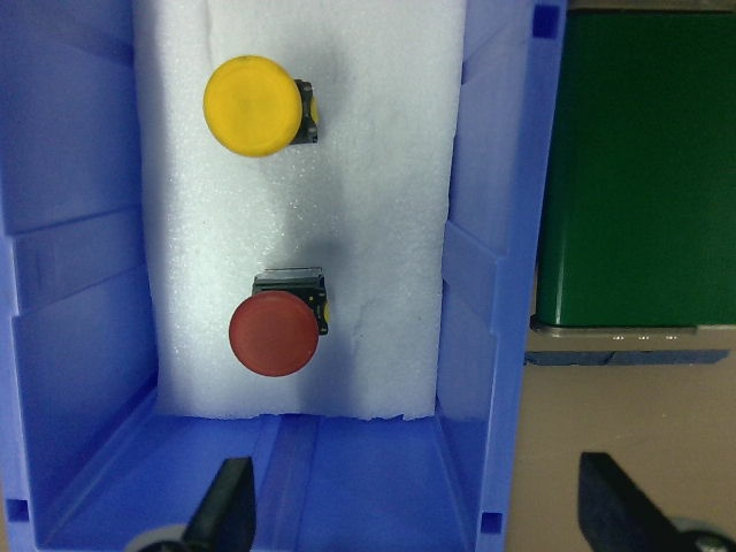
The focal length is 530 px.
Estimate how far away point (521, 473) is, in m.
0.367
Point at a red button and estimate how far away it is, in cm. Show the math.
Pixel: (274, 330)
Endpoints: (229, 333), (317, 333)
Size in pixels = 317 - 229 = 88 px
Real size ~ 3.8 cm
Depth = focal length * real size / size in pixels = 530 * 3.8 / 88 = 22.9 cm
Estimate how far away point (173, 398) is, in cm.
31.1
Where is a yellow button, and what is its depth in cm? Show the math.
Pixel: (251, 97)
Endpoints: (253, 56), (253, 155)
Size in pixels = 155 - 56 = 99 px
Real size ~ 3.7 cm
Depth = focal length * real size / size in pixels = 530 * 3.7 / 99 = 19.8 cm
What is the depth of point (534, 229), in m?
0.191
